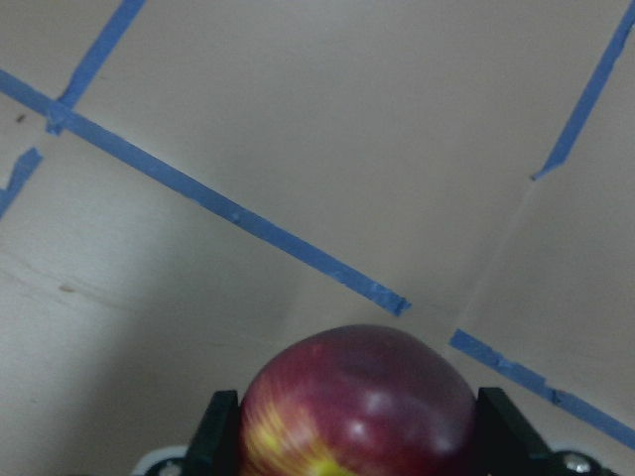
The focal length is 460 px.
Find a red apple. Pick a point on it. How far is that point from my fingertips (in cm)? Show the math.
Where the fingertips would meet: at (355, 404), depth ≈ 16.0 cm
Red apple: at (358, 401), depth ≈ 13.6 cm
Forward = object depth − fingertip depth = 13.6 − 16.0 = -2.4 cm
Right of the fingertips ≈ -0.1 cm
Down from the fingertips ≈ -1.0 cm
Distance = √(forward² + right² + down²) = √((-2.4)² + (-0.1)² + (-1.0)²) = 2.6 cm
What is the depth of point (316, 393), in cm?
13.9
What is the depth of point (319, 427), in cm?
13.5
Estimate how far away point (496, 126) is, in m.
0.259
